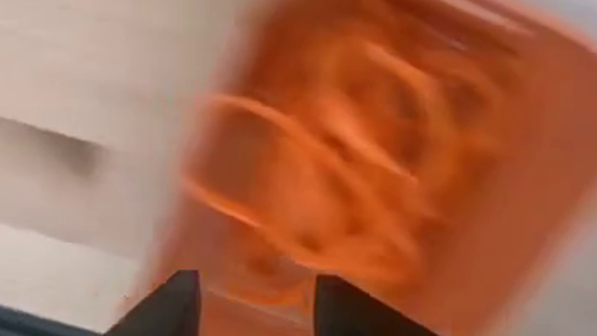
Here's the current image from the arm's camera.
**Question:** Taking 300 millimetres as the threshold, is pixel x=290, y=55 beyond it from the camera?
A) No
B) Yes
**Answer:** A

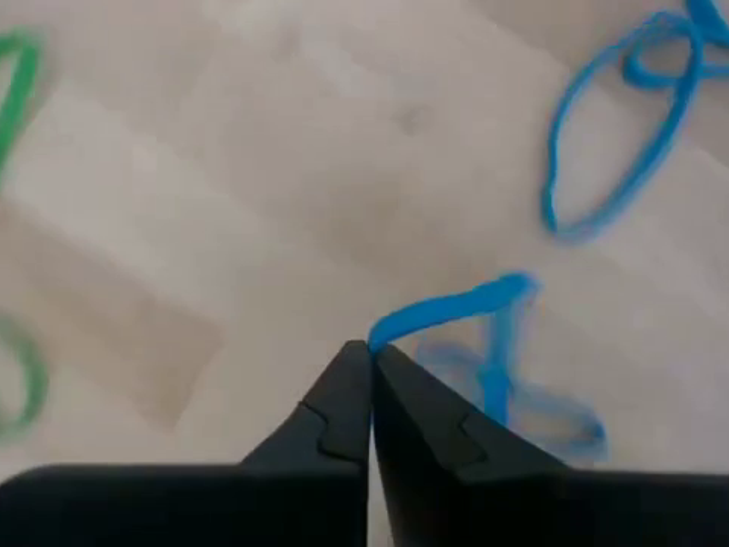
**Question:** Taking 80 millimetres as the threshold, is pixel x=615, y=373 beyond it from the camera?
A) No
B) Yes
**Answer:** B

